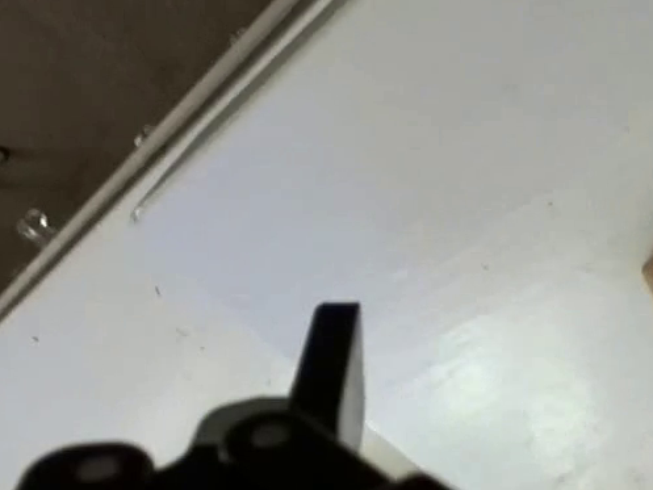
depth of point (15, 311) 78 centimeters
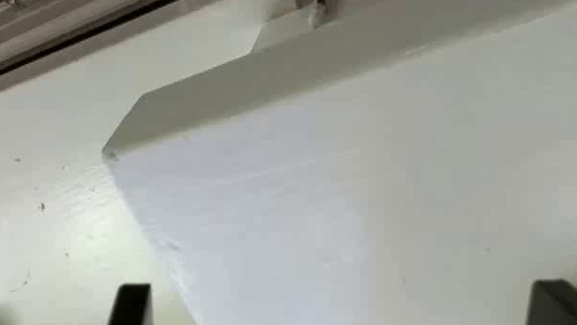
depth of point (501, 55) 24 centimeters
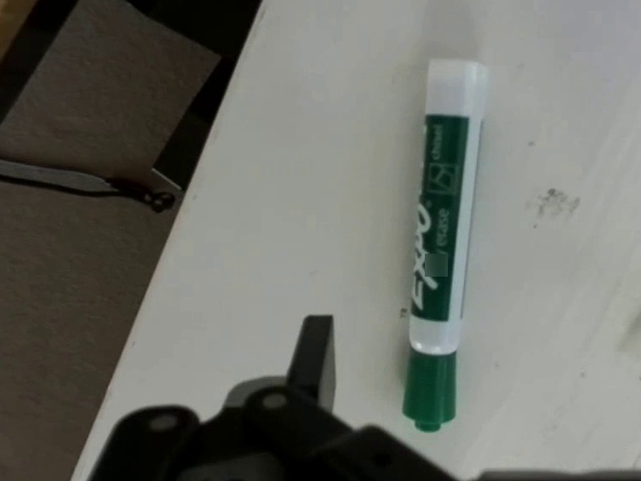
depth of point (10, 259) 136 centimeters
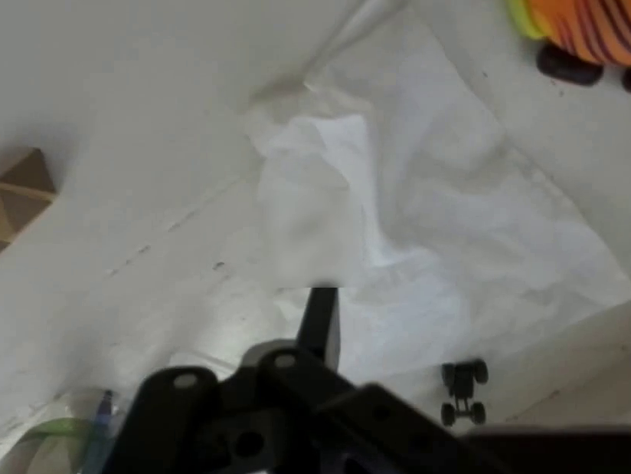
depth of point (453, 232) 29 centimeters
